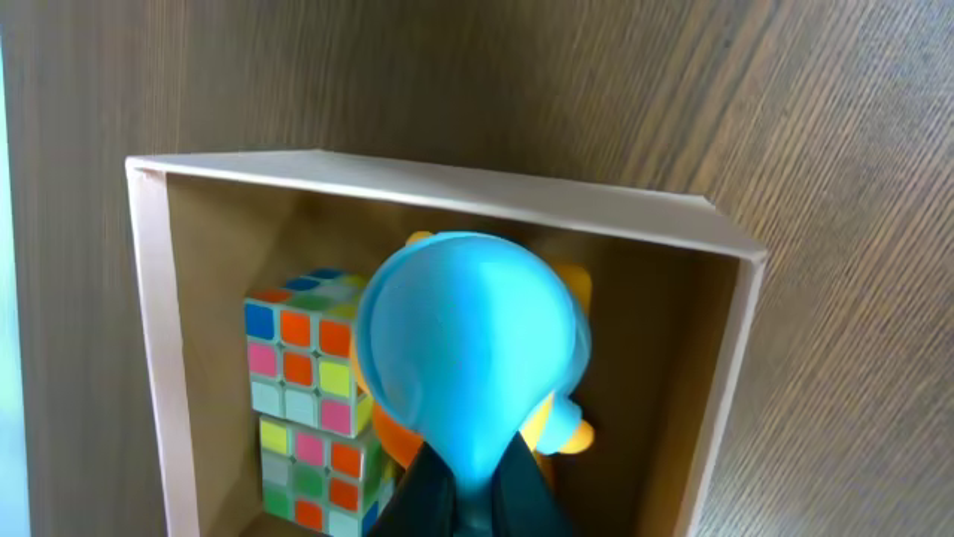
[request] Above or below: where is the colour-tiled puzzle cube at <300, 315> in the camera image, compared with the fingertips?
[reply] above
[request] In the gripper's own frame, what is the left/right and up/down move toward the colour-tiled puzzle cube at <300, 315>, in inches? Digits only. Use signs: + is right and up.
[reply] [-2.9, -1.3]
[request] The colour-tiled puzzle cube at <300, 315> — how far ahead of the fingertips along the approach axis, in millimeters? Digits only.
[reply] 103
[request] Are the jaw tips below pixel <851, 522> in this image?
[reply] no
